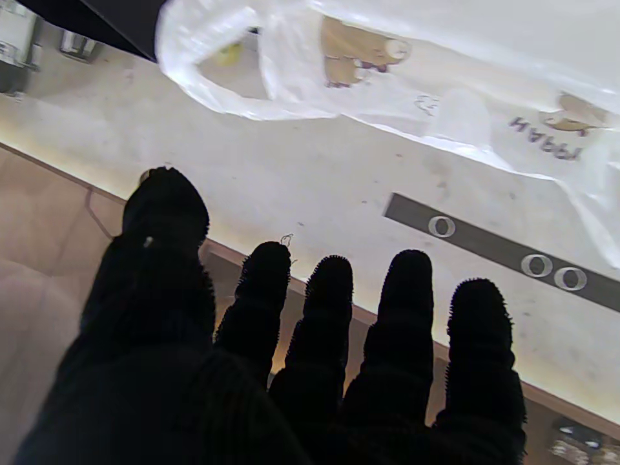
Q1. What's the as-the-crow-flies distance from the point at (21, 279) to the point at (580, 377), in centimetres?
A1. 81.5 cm

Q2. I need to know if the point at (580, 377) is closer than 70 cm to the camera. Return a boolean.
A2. true

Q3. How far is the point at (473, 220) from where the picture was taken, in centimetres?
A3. 48.6 cm

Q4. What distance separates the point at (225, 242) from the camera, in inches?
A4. 19.8 in

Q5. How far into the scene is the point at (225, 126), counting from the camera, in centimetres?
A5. 53.6 cm

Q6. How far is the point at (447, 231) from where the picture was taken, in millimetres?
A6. 486 mm

